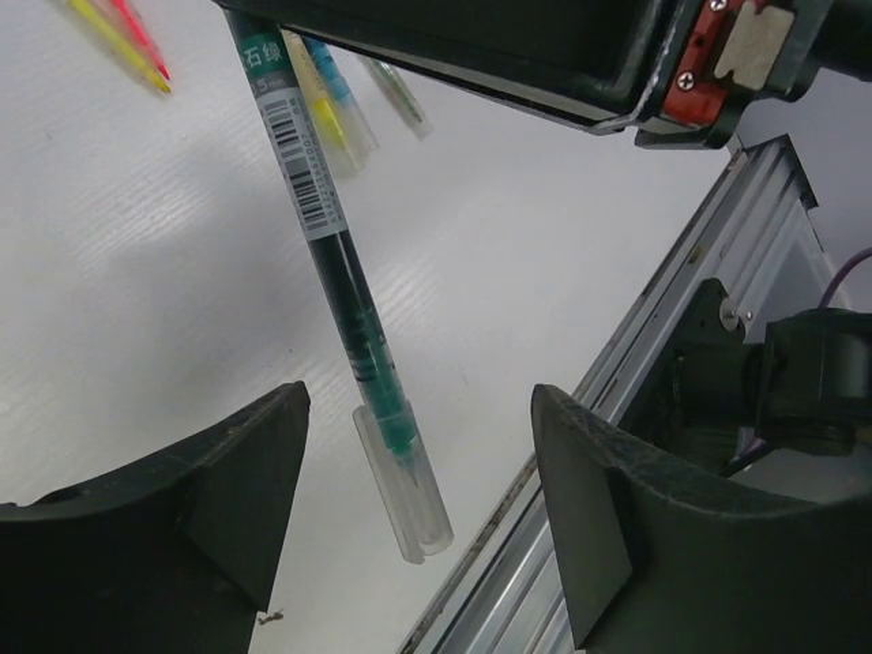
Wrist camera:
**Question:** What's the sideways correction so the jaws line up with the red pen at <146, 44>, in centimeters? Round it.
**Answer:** left by 12 centimeters

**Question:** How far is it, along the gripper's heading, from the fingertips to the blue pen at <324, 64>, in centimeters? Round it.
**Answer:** roughly 19 centimeters

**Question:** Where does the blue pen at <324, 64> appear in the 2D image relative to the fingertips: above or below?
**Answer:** above

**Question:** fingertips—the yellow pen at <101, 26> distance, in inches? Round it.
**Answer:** roughly 8 inches

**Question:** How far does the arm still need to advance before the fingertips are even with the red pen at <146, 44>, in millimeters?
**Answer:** roughly 155 millimeters

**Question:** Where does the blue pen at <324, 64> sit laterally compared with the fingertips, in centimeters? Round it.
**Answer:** left by 5 centimeters

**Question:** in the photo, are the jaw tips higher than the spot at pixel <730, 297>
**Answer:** no

